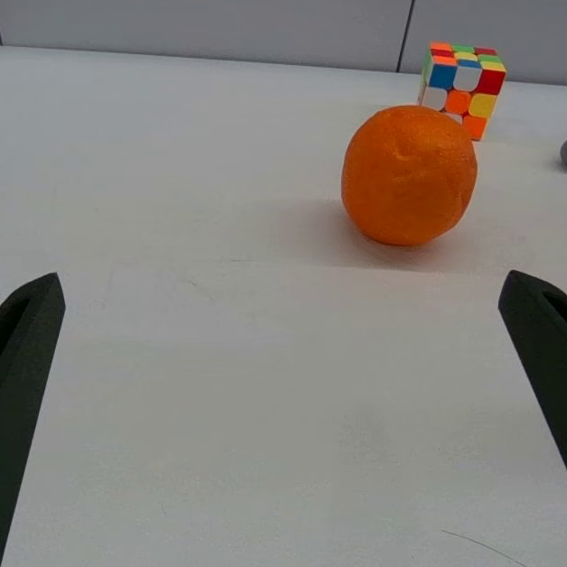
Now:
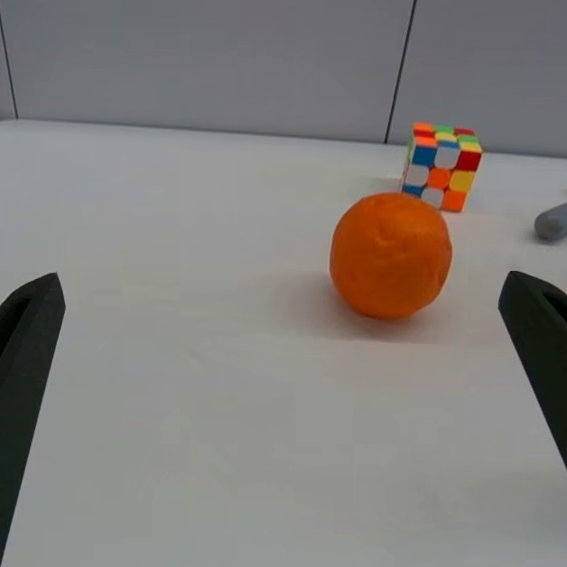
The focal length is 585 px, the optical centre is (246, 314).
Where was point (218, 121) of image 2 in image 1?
[218, 47]
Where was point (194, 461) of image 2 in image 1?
[193, 395]
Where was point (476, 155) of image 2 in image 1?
[499, 76]
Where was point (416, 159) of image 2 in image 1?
[434, 81]
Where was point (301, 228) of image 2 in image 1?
[308, 156]
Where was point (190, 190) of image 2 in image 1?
[188, 117]
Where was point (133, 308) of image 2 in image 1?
[125, 236]
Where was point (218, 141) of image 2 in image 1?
[218, 68]
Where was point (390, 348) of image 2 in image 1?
[407, 278]
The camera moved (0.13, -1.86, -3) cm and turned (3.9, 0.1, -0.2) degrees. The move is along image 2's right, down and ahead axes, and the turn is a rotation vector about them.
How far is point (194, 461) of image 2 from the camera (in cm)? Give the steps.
Match in image 1: (193, 395)
Lens distortion: small
Corrected for the turn = (193, 395) rotated by (-3.9, -0.1, 0.2) degrees = (191, 436)
Shift in y = 436 − 461 = -25 px
Pixels from centre = 436 − 314 = 122 px
Depth = (focal length × move down − pixels from centre × move ahead) ÷ shift = (585 × (-1.86) − 122 × (-3)) ÷ (-25) = (-1088.1 − (-366)) ÷ (-25) = -722.1 ÷ (-25) = 28.9 cm
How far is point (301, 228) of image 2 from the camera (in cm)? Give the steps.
Match in image 1: (308, 156)
Lens distortion: small
Corrected for the turn = (308, 156) rotated by (-3.9, -0.1, 0.2) degrees = (306, 198)
Shift in y = 198 − 228 = -30 px
Pixels from centre = 198 − 314 = -116 px
Depth = (focal length × move down − pixels from centre × move ahead) ÷ shift = (585 × (-1.86) − (-116) × (-3)) ÷ (-30) = (-1088.1 − 348) ÷ (-30) = -1436.1 ÷ (-30) = 47.9 cm
